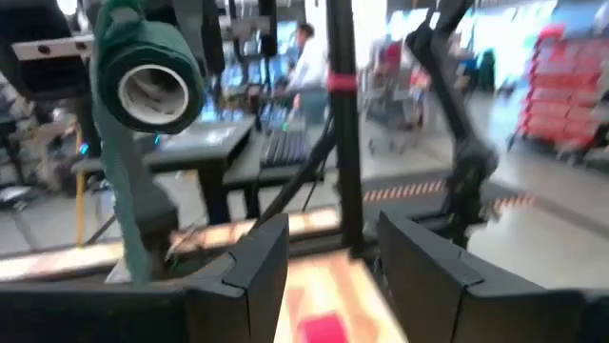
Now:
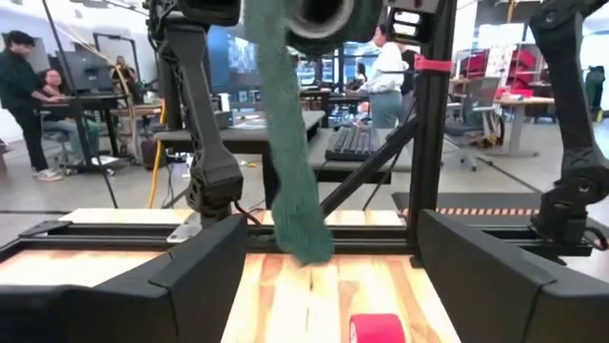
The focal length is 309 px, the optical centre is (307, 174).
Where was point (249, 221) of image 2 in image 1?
[192, 246]
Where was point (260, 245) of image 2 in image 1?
hidden
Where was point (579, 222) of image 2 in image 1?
[475, 200]
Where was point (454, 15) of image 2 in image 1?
[353, 40]
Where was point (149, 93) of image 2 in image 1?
[57, 110]
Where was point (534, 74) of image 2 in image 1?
hidden
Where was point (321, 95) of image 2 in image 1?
[249, 98]
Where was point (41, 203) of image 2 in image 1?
out of view
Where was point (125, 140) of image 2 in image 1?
[33, 168]
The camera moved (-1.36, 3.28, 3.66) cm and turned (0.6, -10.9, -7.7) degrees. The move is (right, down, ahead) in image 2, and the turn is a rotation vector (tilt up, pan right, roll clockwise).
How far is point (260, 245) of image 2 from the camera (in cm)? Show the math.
Match in image 1: hidden, so can't triangulate
Depth by eye ≈ 55.8 cm
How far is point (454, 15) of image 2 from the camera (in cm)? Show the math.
Match in image 1: (353, 40)
Lens distortion: small
Corrected for the turn = (353, 40) rotated by (-0.6, 10.9, 7.7) degrees = (434, 49)
Parallax in y = 49 - 15 = 34 px
Pixels from centre = 49 - 174 = -125 px
Depth = (focal length × move down - pixels from centre × move ahead) / parallax = (309 × 3.28 - (-125) × 3.66) / 34 = (1013.52 - (-457.5)) / 34 = 1471.02 / 34 = 43.3 cm
